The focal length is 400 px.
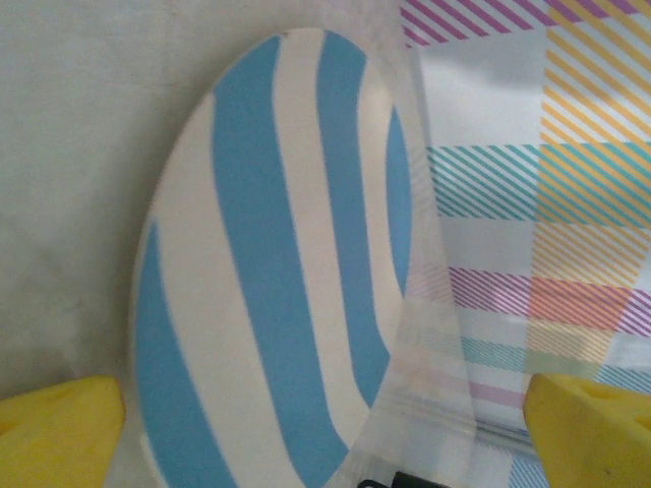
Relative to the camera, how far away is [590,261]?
14.53 inches

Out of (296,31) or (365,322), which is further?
(365,322)

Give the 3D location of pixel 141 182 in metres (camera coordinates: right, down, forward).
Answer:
(-0.046, -0.016, 0.102)

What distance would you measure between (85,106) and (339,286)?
0.424 feet

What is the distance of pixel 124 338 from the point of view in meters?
0.103

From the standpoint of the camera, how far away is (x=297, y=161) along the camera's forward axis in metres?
0.151

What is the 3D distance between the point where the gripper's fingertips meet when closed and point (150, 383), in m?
0.043

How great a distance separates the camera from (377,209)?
22.2cm

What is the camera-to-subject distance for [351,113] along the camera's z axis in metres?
0.184

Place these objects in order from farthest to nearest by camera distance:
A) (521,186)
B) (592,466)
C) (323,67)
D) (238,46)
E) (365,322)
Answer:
(521,186)
(365,322)
(323,67)
(238,46)
(592,466)

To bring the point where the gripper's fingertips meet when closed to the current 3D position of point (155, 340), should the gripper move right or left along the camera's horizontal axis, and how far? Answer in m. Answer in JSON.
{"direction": "left", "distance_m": 0.042}

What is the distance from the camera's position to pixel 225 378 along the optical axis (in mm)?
125

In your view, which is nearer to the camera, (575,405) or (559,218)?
(575,405)

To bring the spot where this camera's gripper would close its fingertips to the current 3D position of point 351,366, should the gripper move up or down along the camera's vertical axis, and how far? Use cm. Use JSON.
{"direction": "down", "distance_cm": 2.9}

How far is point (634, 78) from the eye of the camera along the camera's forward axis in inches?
9.38

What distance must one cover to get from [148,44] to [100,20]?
0.039 feet

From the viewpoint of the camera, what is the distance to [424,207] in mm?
323

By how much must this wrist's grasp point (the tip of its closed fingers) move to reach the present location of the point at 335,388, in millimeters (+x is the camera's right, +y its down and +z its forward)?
(7, 36, 104)

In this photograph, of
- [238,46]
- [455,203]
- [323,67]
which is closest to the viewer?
[238,46]

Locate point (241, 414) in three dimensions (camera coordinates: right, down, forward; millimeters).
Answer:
(-26, 57, 134)

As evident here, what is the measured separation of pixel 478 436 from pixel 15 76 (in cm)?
100.5

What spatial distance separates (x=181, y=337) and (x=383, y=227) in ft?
0.491

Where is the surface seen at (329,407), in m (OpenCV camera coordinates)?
(0.005, 0.079, 0.194)

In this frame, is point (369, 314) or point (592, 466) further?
point (369, 314)

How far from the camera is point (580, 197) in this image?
0.318 metres

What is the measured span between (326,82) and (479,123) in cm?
18.4
